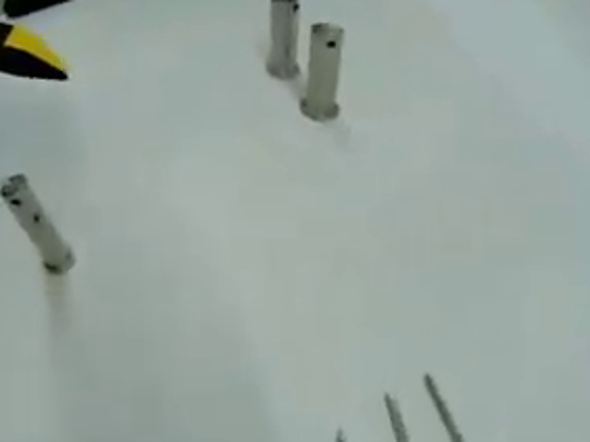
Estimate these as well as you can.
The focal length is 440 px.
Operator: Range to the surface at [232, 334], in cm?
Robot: ~19.4 cm
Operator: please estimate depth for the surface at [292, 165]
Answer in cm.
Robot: ~26.2 cm
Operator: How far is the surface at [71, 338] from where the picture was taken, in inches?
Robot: ~7.3 in
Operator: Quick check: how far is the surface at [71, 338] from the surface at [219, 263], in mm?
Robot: ~82 mm
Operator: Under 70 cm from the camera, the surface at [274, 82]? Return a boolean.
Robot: true
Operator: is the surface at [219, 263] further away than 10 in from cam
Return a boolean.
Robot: false
